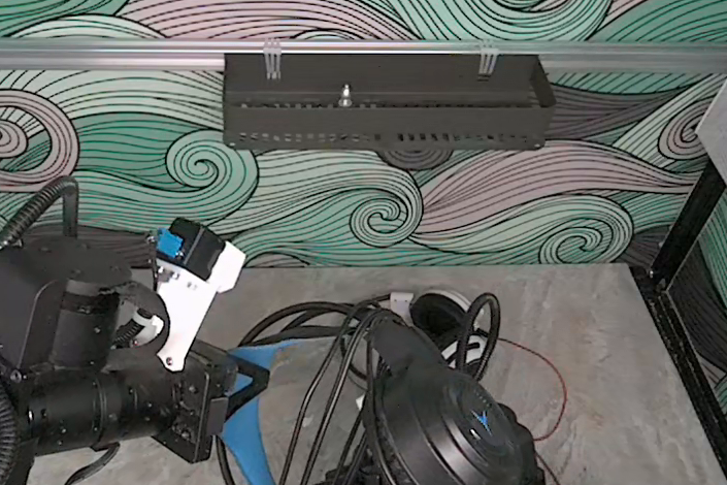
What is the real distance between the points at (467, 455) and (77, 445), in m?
0.224
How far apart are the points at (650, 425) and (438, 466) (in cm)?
80.8
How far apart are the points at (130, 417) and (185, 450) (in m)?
0.046
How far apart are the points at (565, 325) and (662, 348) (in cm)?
14.6
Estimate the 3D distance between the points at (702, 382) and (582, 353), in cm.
20.8
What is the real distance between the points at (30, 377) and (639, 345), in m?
1.040
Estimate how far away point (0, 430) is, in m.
0.372
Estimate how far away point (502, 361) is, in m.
1.130
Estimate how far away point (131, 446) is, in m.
1.030
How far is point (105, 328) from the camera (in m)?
0.406
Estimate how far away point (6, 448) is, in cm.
37.1
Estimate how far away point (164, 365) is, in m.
0.478
